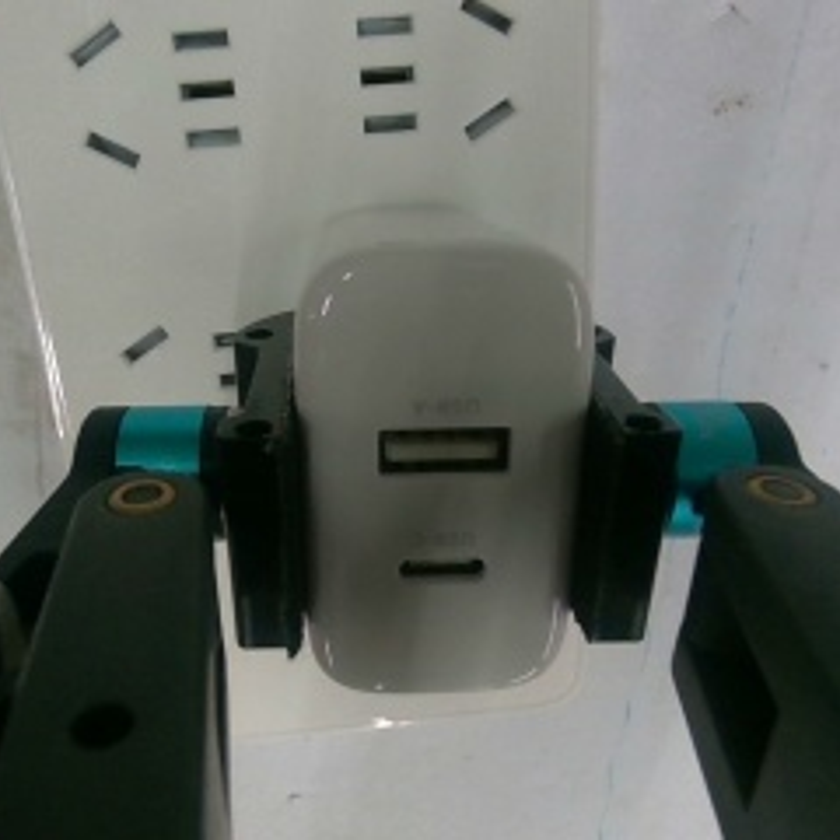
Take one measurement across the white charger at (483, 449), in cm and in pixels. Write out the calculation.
True size ≈ 3.0 cm
Edges: (309, 449), (579, 449)
Size in pixels = 579 - 309 = 270 px
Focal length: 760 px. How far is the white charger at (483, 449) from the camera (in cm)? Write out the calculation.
Depth = focal length * true size / size in pixels = 760 * 3.0 / 270 = 8.4 cm
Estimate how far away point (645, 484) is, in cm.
7.9
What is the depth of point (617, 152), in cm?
14.1
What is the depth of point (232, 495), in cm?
7.9
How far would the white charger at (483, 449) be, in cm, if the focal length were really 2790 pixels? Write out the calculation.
Depth = focal length * true size / size in pixels = 2790 * 3.0 / 270 = 31.0 cm
